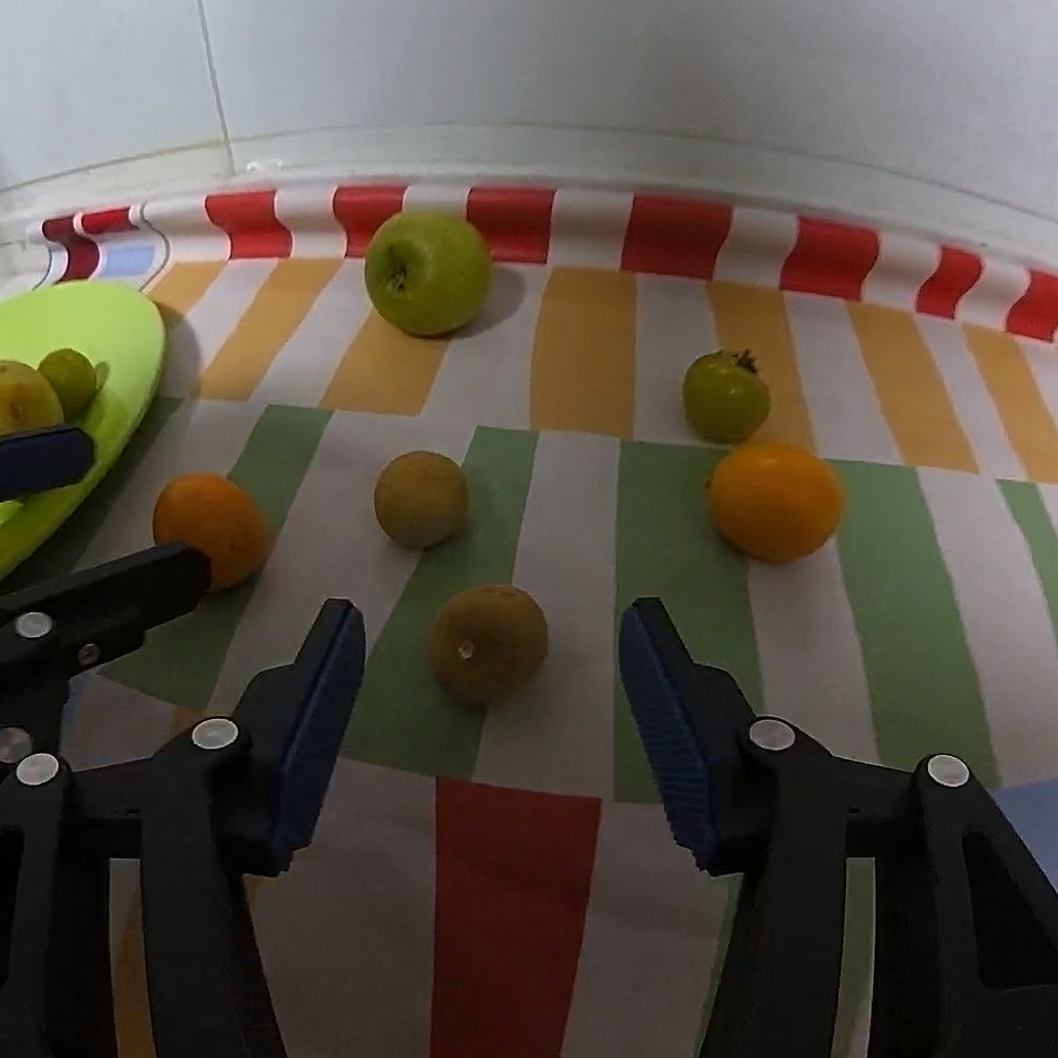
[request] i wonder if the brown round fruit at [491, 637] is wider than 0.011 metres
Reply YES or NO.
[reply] YES
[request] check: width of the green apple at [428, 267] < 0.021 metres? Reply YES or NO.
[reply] NO
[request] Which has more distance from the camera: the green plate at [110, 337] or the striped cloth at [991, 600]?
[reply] green plate
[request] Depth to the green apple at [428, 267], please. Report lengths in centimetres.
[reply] 21.9
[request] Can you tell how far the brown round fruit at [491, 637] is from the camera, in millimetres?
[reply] 129
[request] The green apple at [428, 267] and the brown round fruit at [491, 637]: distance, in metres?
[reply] 0.139
